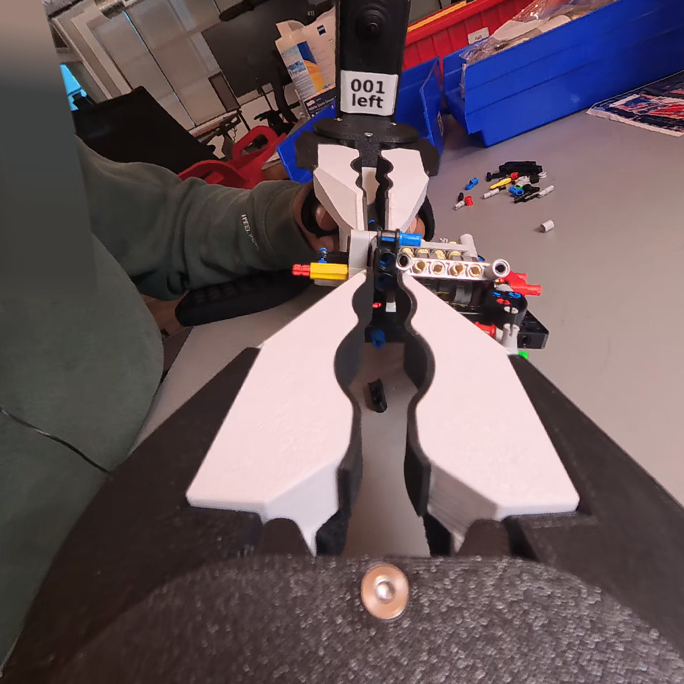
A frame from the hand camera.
[INFO] point <83, 665> depth (from camera): 2.0 inches
[INFO] straight-line distance point <160, 447> to point <602, 260>: 11.0 inches
[INFO] farther from lens, point <160, 447> or point <602, 260>: point <602, 260>
[INFO] point <676, 469> distance from viewpoint: 5.8 inches
[INFO] closer to viewer point <396, 3> vs point <125, 411>: point <396, 3>
[INFO] distance from camera to point <656, 230>: 9.6 inches
[INFO] d(point <676, 469>, point <396, 3>): 11.0 inches
